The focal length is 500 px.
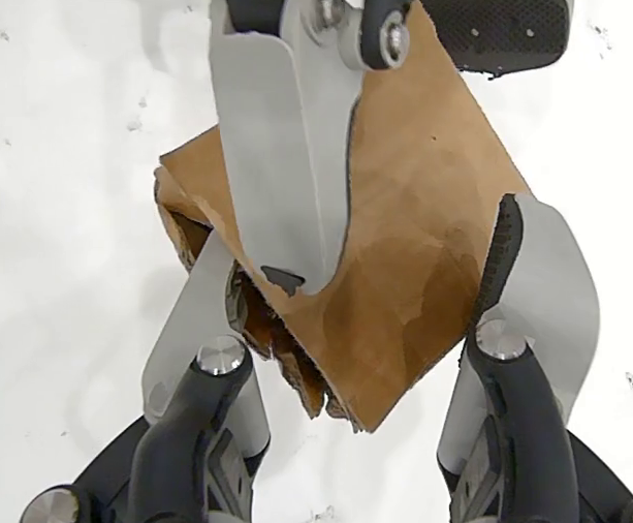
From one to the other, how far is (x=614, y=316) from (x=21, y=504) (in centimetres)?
26.8

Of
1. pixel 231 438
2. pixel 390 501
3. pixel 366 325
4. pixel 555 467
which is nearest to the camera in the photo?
pixel 555 467

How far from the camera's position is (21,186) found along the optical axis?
0.190m

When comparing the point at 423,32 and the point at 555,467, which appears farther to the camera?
the point at 423,32

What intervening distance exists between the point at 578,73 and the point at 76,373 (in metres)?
0.255

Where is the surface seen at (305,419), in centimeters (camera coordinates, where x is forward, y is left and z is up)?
(21.5, 0.8, -6.7)

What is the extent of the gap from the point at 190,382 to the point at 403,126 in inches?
3.14

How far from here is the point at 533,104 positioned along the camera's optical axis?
0.223m

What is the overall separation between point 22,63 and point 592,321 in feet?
0.672

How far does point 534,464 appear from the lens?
0.066 metres

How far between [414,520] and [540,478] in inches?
7.32

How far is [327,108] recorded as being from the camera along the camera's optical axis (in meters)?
0.081

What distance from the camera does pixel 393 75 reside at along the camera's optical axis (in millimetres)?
126

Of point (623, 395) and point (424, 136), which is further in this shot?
point (623, 395)

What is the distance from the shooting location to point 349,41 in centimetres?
7.8

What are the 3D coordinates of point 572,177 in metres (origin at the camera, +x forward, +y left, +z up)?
(0.229, -0.120, 0.039)

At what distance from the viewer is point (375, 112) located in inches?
4.93

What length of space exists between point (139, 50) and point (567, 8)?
0.154 m

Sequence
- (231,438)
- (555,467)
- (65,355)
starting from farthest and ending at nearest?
(65,355), (231,438), (555,467)

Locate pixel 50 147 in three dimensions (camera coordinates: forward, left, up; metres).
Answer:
(0.190, 0.100, 0.041)

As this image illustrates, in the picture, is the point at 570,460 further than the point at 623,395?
No

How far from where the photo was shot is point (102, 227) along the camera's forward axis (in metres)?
0.196

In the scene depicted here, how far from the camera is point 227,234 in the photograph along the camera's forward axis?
116 mm
